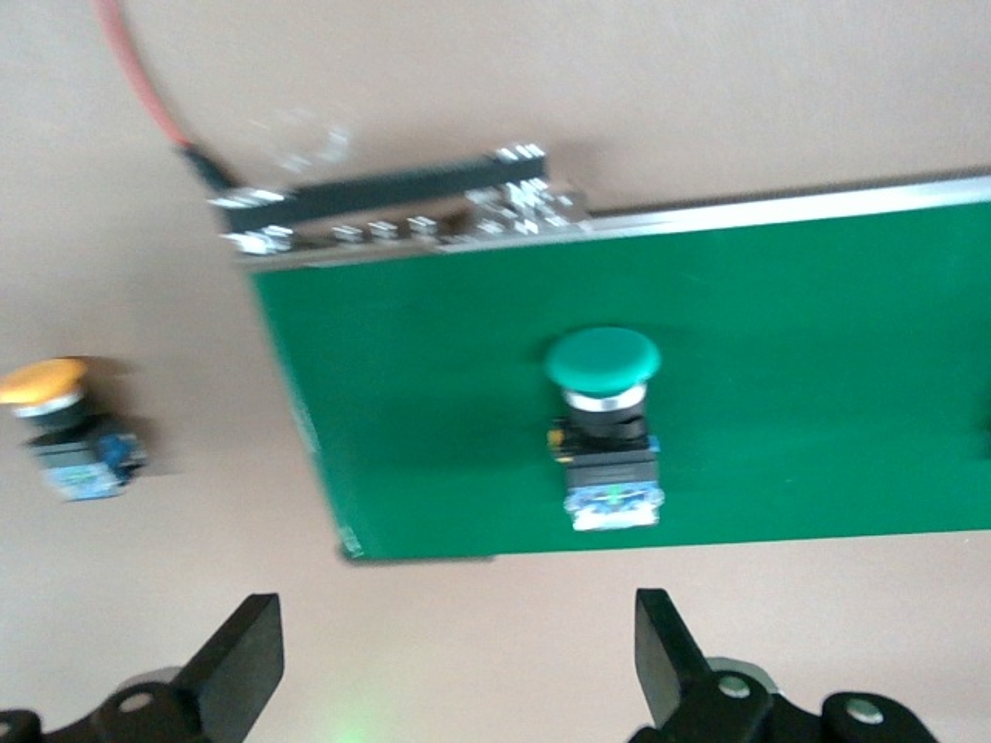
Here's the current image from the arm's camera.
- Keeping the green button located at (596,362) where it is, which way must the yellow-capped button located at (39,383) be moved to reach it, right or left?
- Right.
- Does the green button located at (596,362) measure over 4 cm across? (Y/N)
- N.
